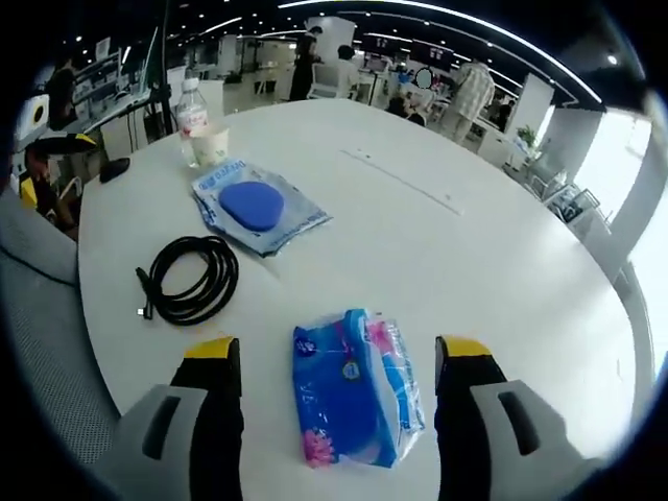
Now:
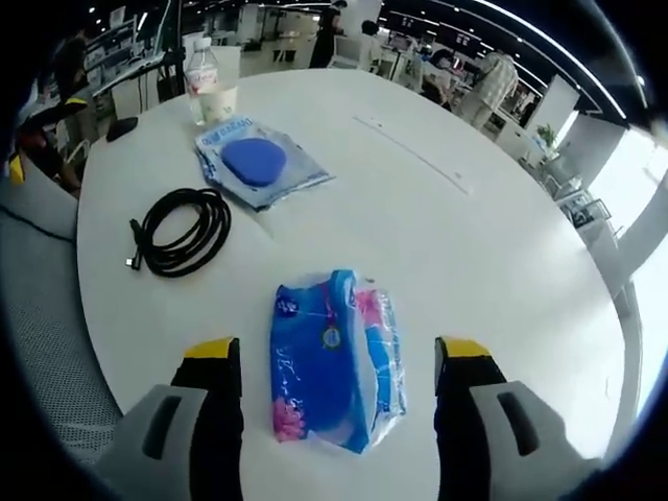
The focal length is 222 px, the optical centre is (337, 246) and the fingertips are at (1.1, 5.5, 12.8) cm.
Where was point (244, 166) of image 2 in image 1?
[244, 211]
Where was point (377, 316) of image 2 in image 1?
[389, 345]
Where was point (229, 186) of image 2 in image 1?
[231, 232]
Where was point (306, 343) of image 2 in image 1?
[327, 378]
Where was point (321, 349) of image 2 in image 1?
[342, 381]
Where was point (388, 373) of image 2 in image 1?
[405, 394]
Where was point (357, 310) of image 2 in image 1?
[372, 343]
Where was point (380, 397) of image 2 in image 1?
[401, 417]
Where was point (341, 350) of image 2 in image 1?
[361, 380]
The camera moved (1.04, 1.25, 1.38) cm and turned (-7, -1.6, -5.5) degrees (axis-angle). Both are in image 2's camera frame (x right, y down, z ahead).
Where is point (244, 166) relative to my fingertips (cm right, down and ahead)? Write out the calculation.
Same point in image 1: (244, 211)
Lens distortion: too large to triangulate
Depth ≈ 25.3 cm
Right of the camera ≈ -11.8 cm
Down from the camera ≈ -10.2 cm
From the fingertips = (right, down, depth) − fingertips = (-11.8, -10.2, 25.3) − (1.1, 5.5, 12.8) = (-12.9, -15.7, 12.5) cm
Would closing now pinch that exact spot? no
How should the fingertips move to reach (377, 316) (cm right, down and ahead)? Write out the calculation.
Same point in image 1: (389, 345)
Lens distortion: small
With the camera's turn undone = (389, 345) rotated by (7, 1.6, 5.5) degrees = (385, 319)
Shift in x = 385 − 377 = 8 px, too small to triangulate
Depth ≈ 17.8 cm
Right of the camera ≈ 3.4 cm
Down from the camera ≈ 5.9 cm
From the fingertips = (right, down, depth) − fingertips = (3.4, 5.9, 17.8) − (1.1, 5.5, 12.8) = (2.3, 0.4, 5.0) cm
Would closing now pinch that exact spot? no
